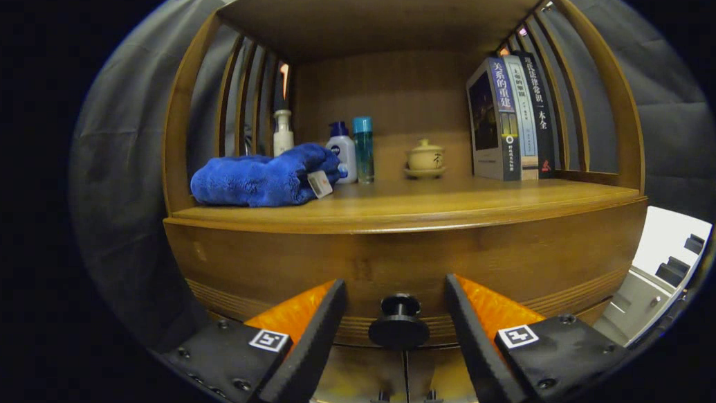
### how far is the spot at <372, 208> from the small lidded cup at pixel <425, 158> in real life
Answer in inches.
9.9

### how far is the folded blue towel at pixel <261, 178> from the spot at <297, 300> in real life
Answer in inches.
5.7

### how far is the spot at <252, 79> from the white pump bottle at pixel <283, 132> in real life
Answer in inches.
5.9

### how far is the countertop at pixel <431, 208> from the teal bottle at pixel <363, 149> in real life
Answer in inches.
11.4

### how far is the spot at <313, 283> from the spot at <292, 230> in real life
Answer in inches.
2.1

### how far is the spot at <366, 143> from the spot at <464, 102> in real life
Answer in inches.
10.4

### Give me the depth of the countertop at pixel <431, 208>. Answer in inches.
6.6

